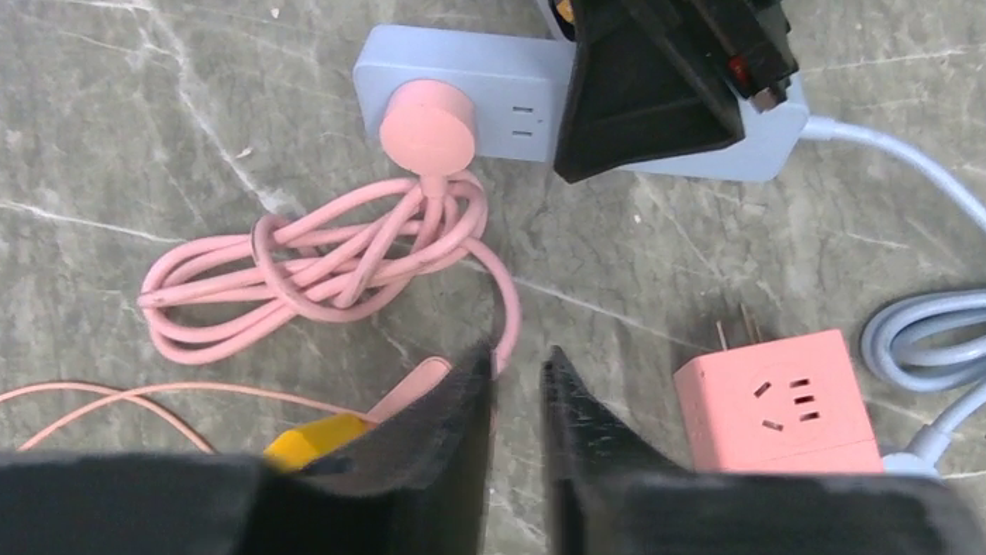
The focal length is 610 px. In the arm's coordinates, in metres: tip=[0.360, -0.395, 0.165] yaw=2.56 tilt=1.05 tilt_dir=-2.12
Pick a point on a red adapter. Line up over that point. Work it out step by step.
Red adapter: at (775, 414)
Where the gripper would land: (549, 369)
Error right in the picture ~ 0.088 m
Error up in the picture ~ -0.017 m
Picture right, in the arm's axes = (cos(yaw), sin(yaw)) = (cos(2.56), sin(2.56)) = (-0.836, 0.549)
Picture up, in the arm's axes = (-sin(yaw), cos(yaw)) = (-0.549, -0.836)
Move = error right * picture right + error up * picture up = 0.088 * (-0.836, 0.549) + (-0.017) * (-0.549, -0.836) = (-0.064, 0.063) m
Target = tip + move = (0.360, -0.395) + (-0.064, 0.063) = (0.296, -0.332) m
Length of the move = sqrt((-0.064)**2 + 0.063**2) = 0.090 m
Lined up before moving (within 0.02 m)? 0.090 >= 0.02, so no
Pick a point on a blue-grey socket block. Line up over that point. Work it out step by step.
Blue-grey socket block: at (509, 71)
Where the gripper would land: (549, 369)
Error right in the picture ~ -0.012 m
Error up in the picture ~ 0.106 m
Picture right, in the arm's axes = (cos(yaw), sin(yaw)) = (cos(2.56), sin(2.56)) = (-0.836, 0.549)
Picture up, in the arm's axes = (-sin(yaw), cos(yaw)) = (-0.549, -0.836)
Move = error right * picture right + error up * picture up = -0.012 * (-0.836, 0.549) + 0.106 * (-0.549, -0.836) = (-0.048, -0.095) m
Target = tip + move = (0.360, -0.395) + (-0.048, -0.095) = (0.312, -0.490) m
Length of the move = sqrt((-0.048)**2 + (-0.095)**2) = 0.106 m
Lined up before moving (within 0.02 m)? 0.106 >= 0.02, so no
